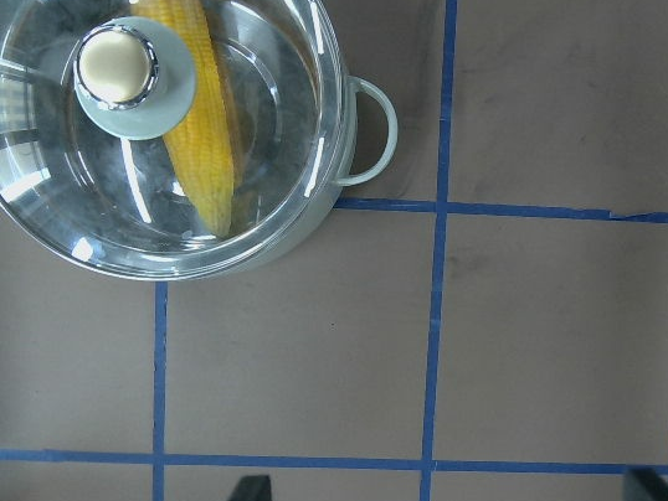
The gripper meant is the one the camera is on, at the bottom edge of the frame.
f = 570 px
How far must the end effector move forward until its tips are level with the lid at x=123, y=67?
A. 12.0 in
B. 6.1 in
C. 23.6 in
B.
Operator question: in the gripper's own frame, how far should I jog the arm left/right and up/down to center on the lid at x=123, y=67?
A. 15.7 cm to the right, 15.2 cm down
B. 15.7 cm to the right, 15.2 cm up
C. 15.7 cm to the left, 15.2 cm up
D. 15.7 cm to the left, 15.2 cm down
C.
